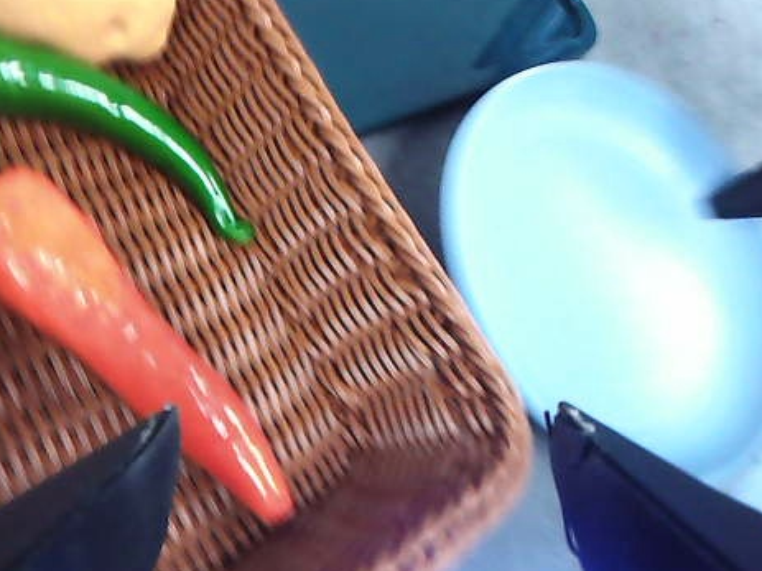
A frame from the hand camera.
Query: In the image, to move the slim green pepper at <111, 106> to the carrot at <92, 320>, is the direction down or up?
Result: Down.
Query: Picture-wise, is the slim green pepper at <111, 106> up or down from the woven basket at <372, 311>?
Result: Up.
Query: Is the carrot at <92, 320> currently positioned left of the claw? (yes/no)
Result: Yes.
Query: Compared with the carrot at <92, 320>, is the woven basket at <372, 311> on the right or the left in the picture?
Result: Right.
Query: Seen in the photo, is the slim green pepper at <111, 106> positioned left or right of the woven basket at <372, 311>?
Result: Left.
